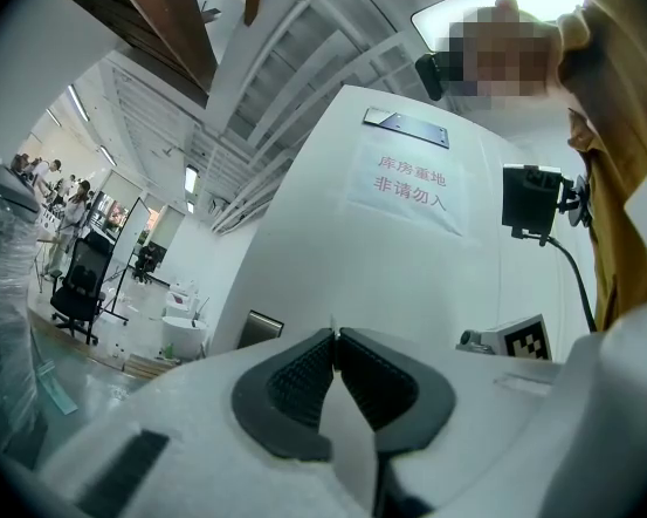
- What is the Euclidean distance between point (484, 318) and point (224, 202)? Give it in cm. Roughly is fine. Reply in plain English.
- That's roughly 435 cm.
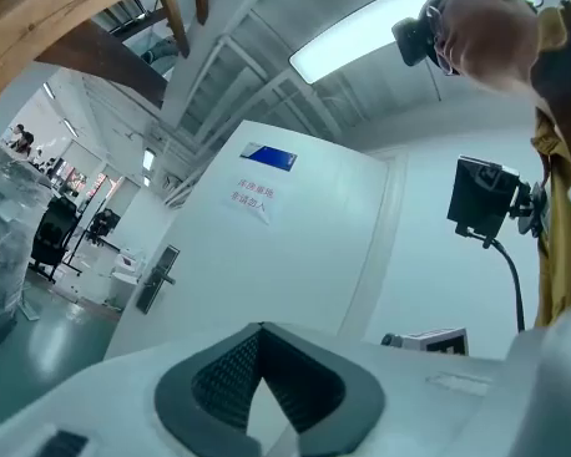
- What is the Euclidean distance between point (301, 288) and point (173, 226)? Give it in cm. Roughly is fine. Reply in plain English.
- That's roughly 66 cm.
